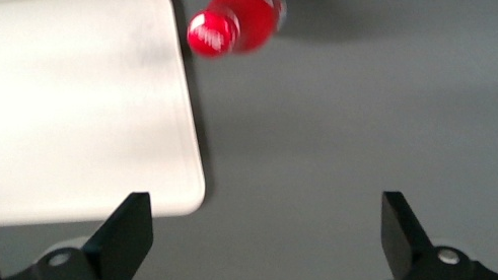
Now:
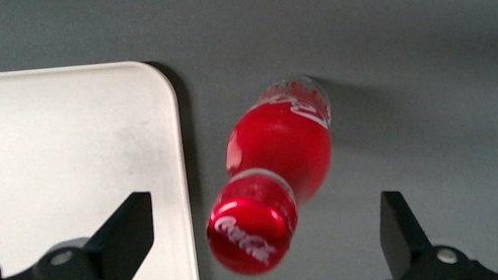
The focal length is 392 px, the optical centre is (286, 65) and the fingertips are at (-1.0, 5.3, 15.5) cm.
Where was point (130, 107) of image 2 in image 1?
[138, 14]
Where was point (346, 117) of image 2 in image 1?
[298, 14]
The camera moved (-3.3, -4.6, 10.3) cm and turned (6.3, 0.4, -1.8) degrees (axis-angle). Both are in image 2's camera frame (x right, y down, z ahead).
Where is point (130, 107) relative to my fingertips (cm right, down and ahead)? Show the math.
In image 1: (138, 14)
Lens distortion: small
With the camera's turn undone = (138, 14) rotated by (-6.3, -0.4, 1.8) degrees = (137, 53)
Parallax in y = 53 − 107 = -54 px
Pixels from centre = 53 − 65 = -12 px
Depth = (focal length × move down − pixels from centre × move ahead) / parallax = (392 × (-4.6) − (-12) × 10.3) / (-54) = (-1803.2 − (-123.6)) / (-54) = -1679.6 / (-54) = 31.1 cm
Right of the camera = (x − centre x) × depth / focal length = (130 − 286) × 31.1 / 392 = -12.4 cm
Down from the camera = (y − centre y) × depth / focal length = (107 − 65) × 31.1 / 392 = 3.3 cm
From the fingertips = (right, down, depth) − fingertips = (-12.4, 3.3, 31.1) − (-1.0, 5.3, 15.5) = (-11.4, -2.0, 15.6) cm
If I closed now, would that point be between the fingertips? no
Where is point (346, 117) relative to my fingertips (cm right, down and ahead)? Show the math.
In image 1: (298, 14)
Lens distortion: small
With the camera's turn undone = (298, 14) rotated by (-6.3, -0.4, 1.8) degrees = (296, 58)
Parallax in y = 58 − 117 = -59 px
Pixels from centre = 58 − 65 = -7 px
Depth = (focal length × move down − pixels from centre × move ahead) / parallax = (392 × (-4.6) − (-7) × 10.3) / (-59) = (-1803.2 − (-72.1)) / (-59) = -1731.1 / (-59) = 29.3 cm
Right of the camera = (x − centre x) × depth / focal length = (346 − 286) × 29.3 / 392 = 4.5 cm
Down from the camera = (y − centre y) × depth / focal length = (117 − 65) × 29.3 / 392 = 3.9 cm
From the fingertips = (right, down, depth) − fingertips = (4.5, 3.9, 29.3) − (-1.0, 5.3, 15.5) = (5.5, -1.4, 13.8) cm
If I closed now, would that point be between the fingertips? no
